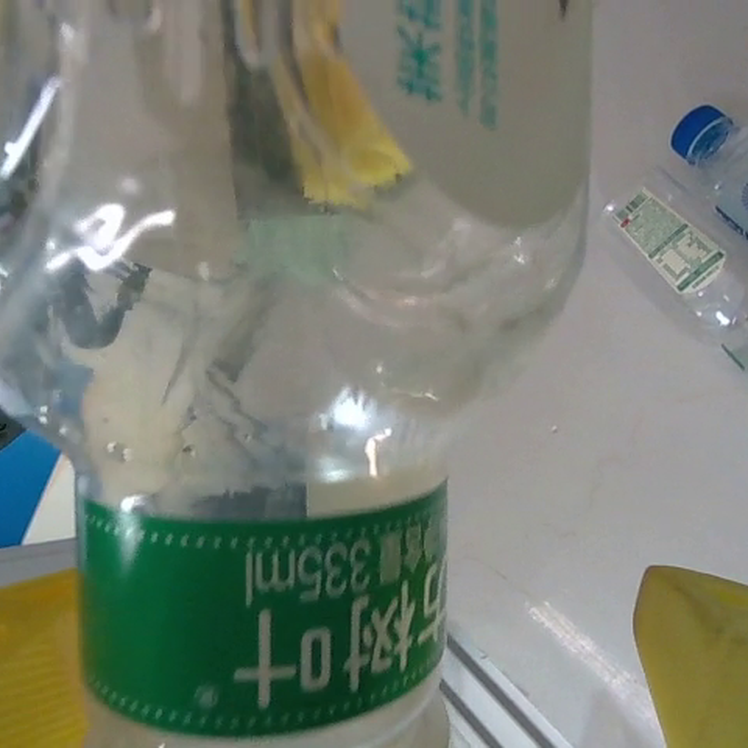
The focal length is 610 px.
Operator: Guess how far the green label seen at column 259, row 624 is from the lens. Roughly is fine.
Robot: 6 cm
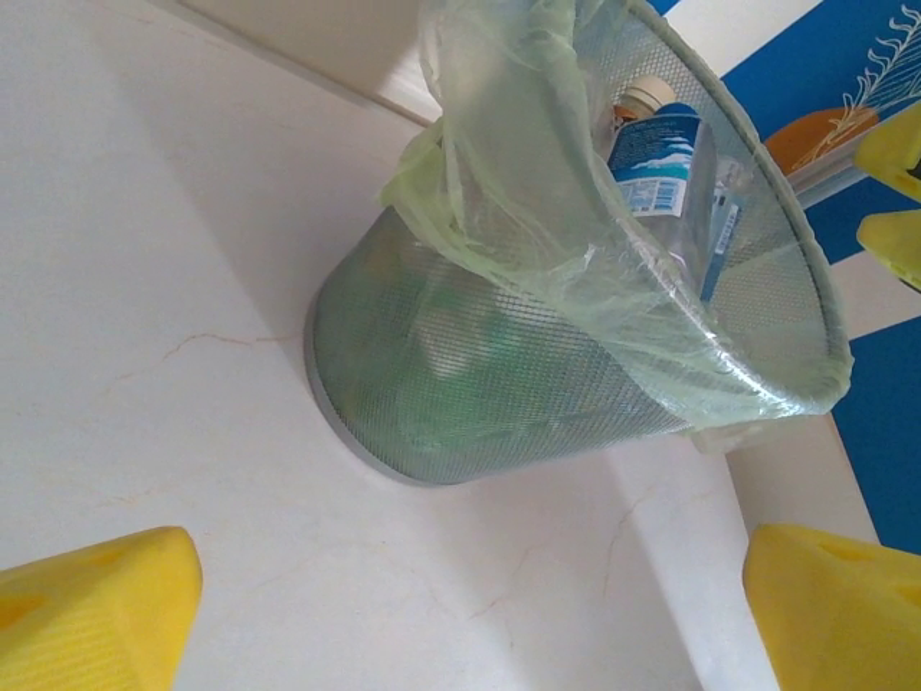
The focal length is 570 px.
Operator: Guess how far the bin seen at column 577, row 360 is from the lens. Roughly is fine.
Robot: 26 cm
